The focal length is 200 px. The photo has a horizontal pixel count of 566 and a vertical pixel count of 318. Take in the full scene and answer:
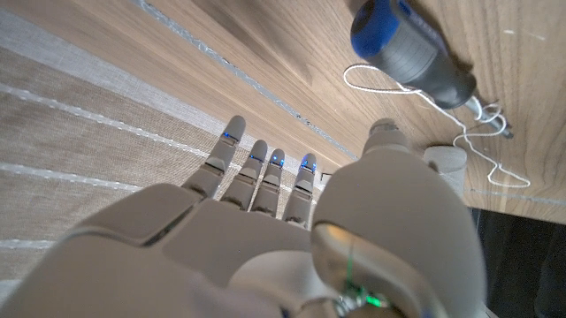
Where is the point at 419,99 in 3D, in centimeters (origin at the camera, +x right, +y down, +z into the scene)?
(14.0, -6.5, 20.7)

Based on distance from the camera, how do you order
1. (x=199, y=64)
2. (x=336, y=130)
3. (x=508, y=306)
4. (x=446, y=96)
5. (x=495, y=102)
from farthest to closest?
(x=508, y=306)
(x=336, y=130)
(x=199, y=64)
(x=495, y=102)
(x=446, y=96)

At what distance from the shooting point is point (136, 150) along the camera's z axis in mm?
406

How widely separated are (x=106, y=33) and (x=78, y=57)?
14.2cm

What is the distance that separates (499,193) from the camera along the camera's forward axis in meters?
0.408

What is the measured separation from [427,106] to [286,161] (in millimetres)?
499

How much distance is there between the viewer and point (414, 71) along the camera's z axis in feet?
0.424

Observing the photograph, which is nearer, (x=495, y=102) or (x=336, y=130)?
(x=495, y=102)

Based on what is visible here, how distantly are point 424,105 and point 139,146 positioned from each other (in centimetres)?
49.6

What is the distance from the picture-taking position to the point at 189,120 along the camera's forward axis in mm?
471

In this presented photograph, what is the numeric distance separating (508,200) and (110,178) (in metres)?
0.831

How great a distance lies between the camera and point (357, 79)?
0.205m

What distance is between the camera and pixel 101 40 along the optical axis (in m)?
0.291

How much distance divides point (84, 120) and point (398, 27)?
1.614ft

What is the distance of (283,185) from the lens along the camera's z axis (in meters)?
0.684

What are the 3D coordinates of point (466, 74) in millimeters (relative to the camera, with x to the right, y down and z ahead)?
(138, -65, 151)

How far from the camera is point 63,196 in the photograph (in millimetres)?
343

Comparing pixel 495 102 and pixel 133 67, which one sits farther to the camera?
pixel 133 67

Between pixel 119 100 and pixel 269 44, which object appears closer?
pixel 269 44

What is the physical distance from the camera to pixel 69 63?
33.8cm

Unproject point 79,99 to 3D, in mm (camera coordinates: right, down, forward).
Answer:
(-367, -109, 348)

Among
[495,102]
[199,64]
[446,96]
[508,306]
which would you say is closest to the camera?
[446,96]

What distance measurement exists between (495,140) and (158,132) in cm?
56.7
